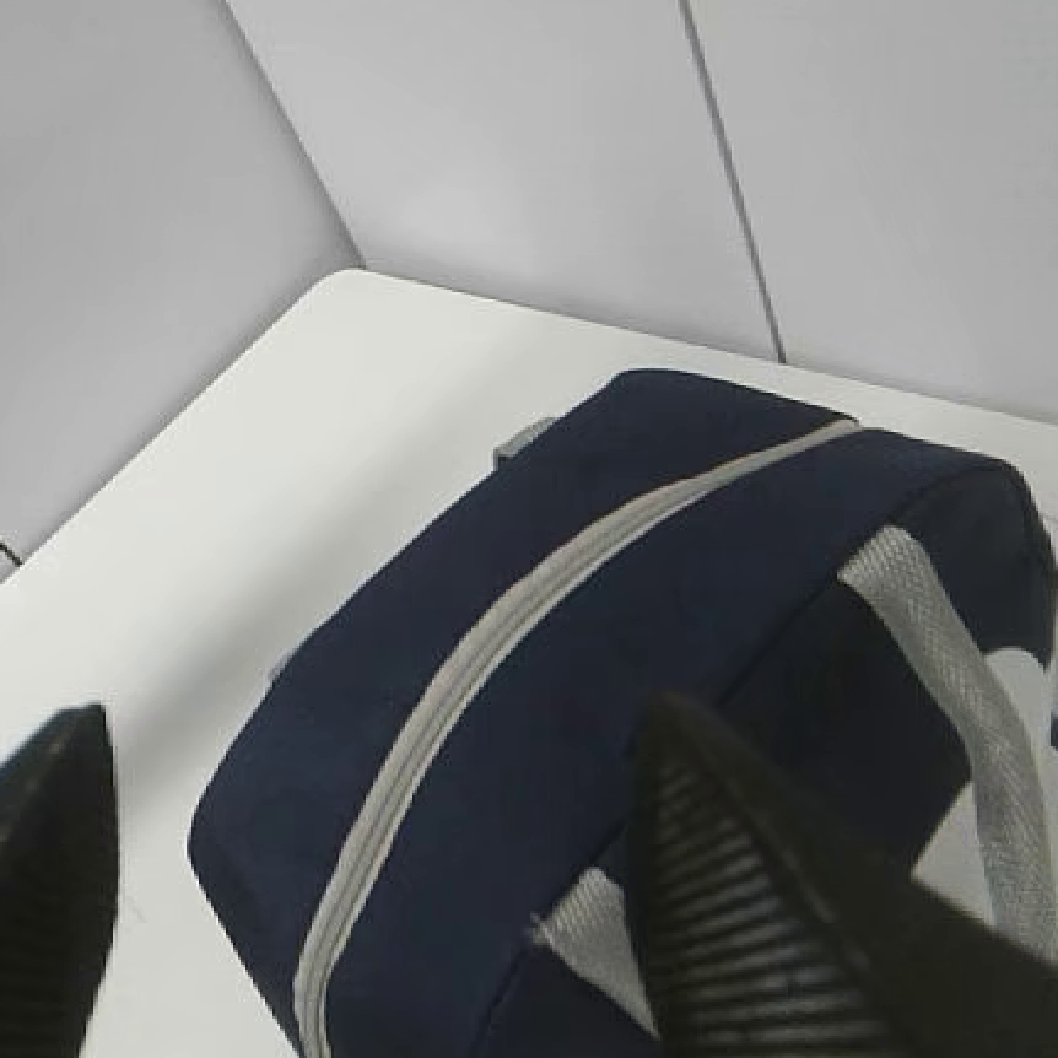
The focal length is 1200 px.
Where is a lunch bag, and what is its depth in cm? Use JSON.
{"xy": [666, 641], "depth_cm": 28.9}
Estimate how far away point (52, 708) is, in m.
0.761
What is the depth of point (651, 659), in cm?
28.7
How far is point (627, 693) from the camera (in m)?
0.284
